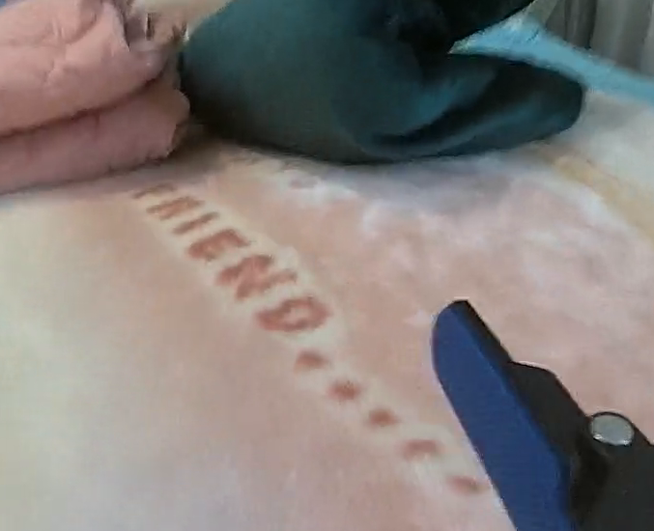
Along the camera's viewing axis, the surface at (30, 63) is 0.358 m out.
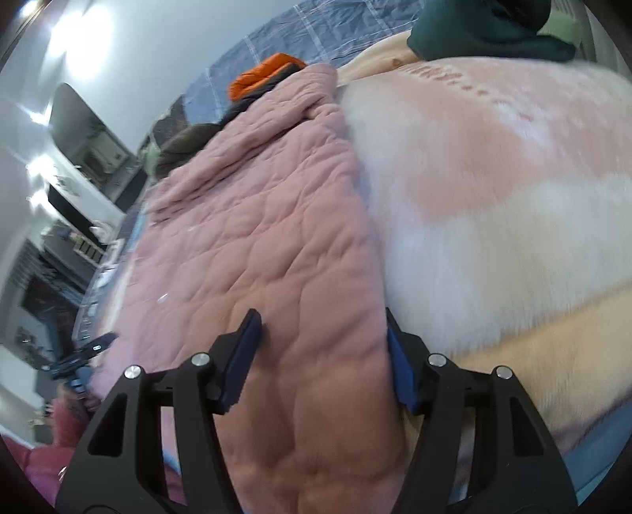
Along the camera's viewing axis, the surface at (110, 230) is 2.529 m out.
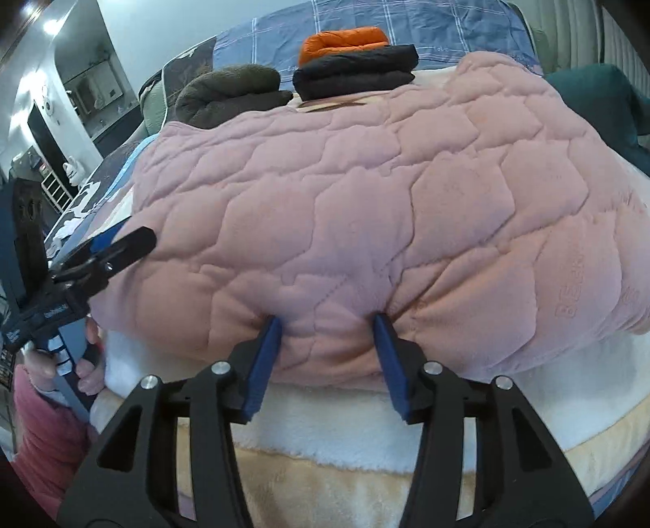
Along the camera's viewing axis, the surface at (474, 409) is 0.061 m out.
